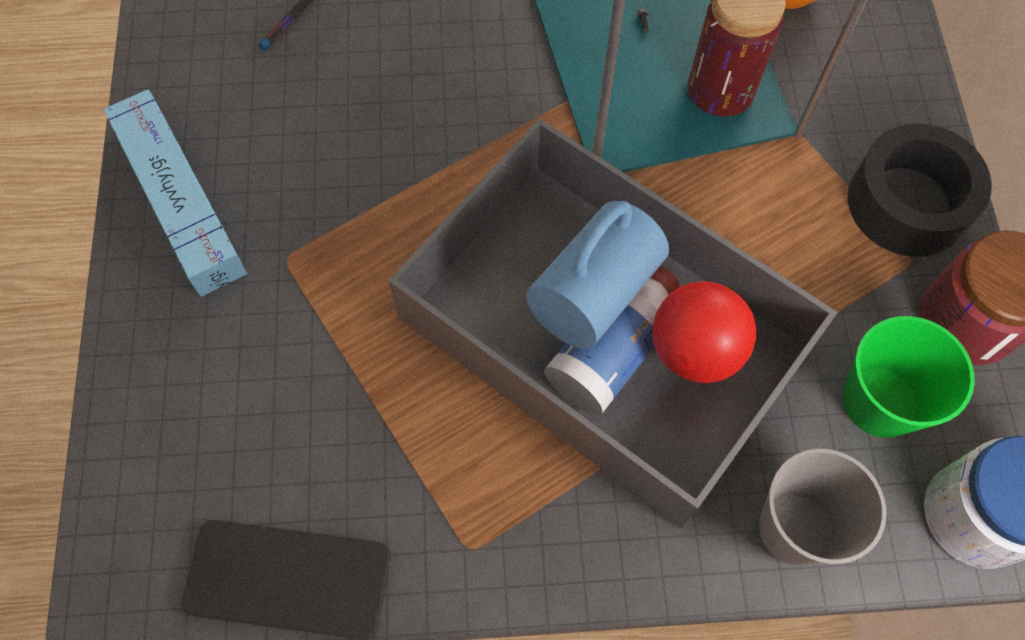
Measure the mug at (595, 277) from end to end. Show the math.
Actual size ≈ 11.9 cm
Endpoints: (549, 330), (648, 216)
Size in the image = √((648 − 549)² + (330 − 216)²) = 151 px
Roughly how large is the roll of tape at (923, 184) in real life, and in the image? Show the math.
Actual size ≈ 12.1 cm
Endpoints: (885, 248), (955, 132)
Size in the image = √((955 − 885)² + (248 − 132)²) = 135 px
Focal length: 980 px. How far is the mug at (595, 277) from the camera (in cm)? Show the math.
Depth = focal length × actual size ÷ size in the image = 980 × 11.9 ÷ 151 = 77.2 cm
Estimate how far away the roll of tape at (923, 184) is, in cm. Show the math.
Depth = focal length × actual size ÷ size in the image = 980 × 12.1 ÷ 135 = 87.8 cm
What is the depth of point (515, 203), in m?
0.90
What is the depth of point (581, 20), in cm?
98.3
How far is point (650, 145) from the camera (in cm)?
92.4
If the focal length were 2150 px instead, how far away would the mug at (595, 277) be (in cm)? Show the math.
Depth = focal length × actual size ÷ size in the image = 2150 × 11.9 ÷ 151 = 169.4 cm
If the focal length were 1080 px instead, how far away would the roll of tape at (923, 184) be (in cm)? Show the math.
Depth = focal length × actual size ÷ size in the image = 1080 × 12.1 ÷ 135 = 96.8 cm
